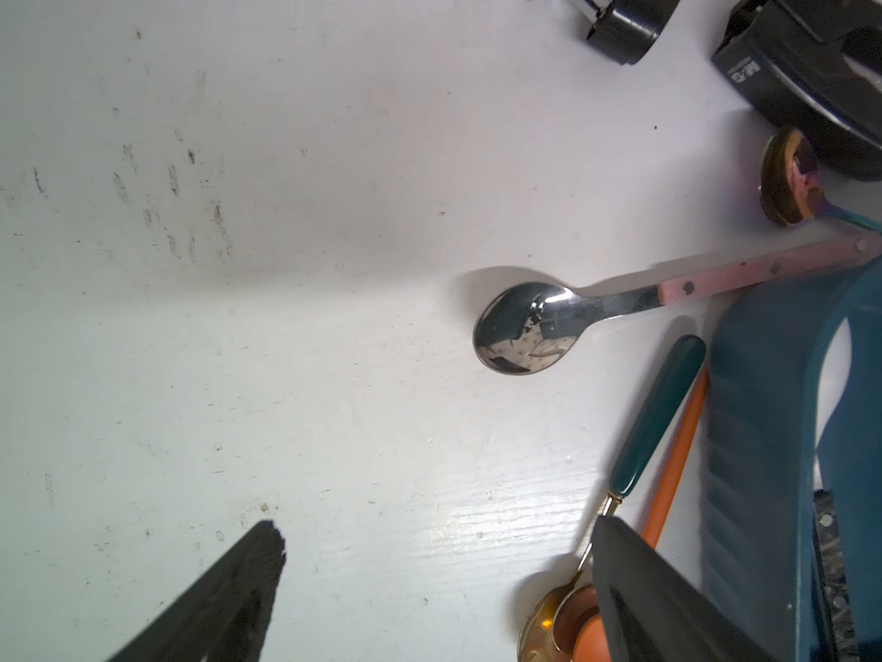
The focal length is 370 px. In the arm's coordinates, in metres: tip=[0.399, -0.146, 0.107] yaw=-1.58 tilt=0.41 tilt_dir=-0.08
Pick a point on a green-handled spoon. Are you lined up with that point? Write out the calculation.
Green-handled spoon: pixel (635, 458)
Spot straight below the gripper: (436, 419)
Offset right in the picture ≈ 0.100 m
Offset up in the picture ≈ -0.018 m
Picture right, in the arm's axes = (cos(yaw), sin(yaw)) = (cos(-1.58), sin(-1.58)) = (-0.009, -1.000)
Picture up, in the arm's axes = (-sin(yaw), cos(yaw)) = (1.000, -0.009)
Move = offset right × picture right + offset up × picture up = 0.100 × (-0.009, -1.000) + (-0.018) × (1.000, -0.009) = (-0.019, -0.100) m
Goal = tip + move = (0.399, -0.146) + (-0.019, -0.100) = (0.380, -0.246) m
Length of the move = √((-0.019)² + (-0.100)²) = 0.102 m
Lined up (within 0.02 m)? 0.102 ≥ 0.02, so no
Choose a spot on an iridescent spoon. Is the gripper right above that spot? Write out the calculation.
Iridescent spoon: pixel (790, 191)
Spot straight below the gripper: (436, 419)
Offset right in the picture ≈ 0.166 m
Offset up in the picture ≈ 0.105 m
Picture right, in the arm's axes = (cos(yaw), sin(yaw)) = (cos(-1.58), sin(-1.58)) = (-0.009, -1.000)
Picture up, in the arm's axes = (-sin(yaw), cos(yaw)) = (1.000, -0.009)
Move = offset right × picture right + offset up × picture up = 0.166 × (-0.009, -1.000) + 0.105 × (1.000, -0.009) = (0.104, -0.167) m
Goal = tip + move = (0.399, -0.146) + (0.104, -0.167) = (0.503, -0.313) m
Length of the move = √(0.104² + (-0.167)²) = 0.197 m
Lined up (within 0.02 m)? 0.197 ≥ 0.02, so no
